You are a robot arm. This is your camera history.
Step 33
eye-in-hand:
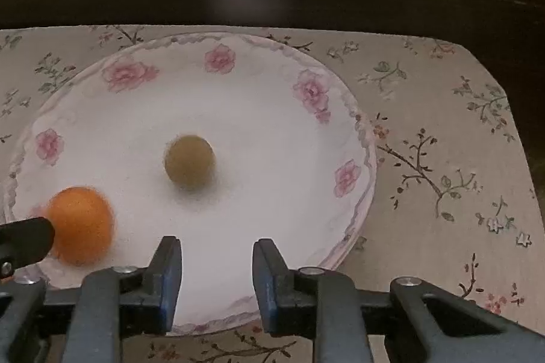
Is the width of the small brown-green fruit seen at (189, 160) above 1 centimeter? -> Yes.
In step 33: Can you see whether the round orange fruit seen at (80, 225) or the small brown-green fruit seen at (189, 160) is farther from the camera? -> small brown-green fruit
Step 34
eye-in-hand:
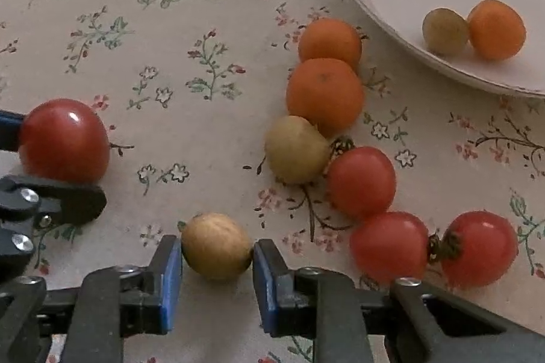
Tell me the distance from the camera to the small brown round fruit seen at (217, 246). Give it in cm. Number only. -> 14.5
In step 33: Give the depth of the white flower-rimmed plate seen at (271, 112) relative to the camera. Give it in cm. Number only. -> 25.2
